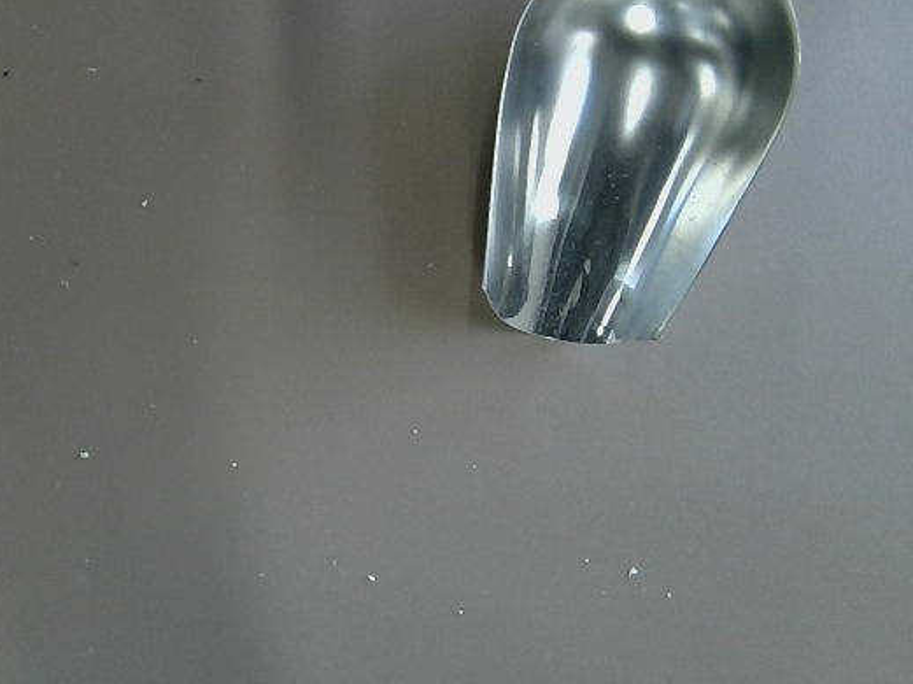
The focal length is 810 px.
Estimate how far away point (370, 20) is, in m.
0.30
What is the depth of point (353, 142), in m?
0.31
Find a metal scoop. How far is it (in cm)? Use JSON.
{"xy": [654, 60], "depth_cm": 28.9}
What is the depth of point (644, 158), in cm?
29.1
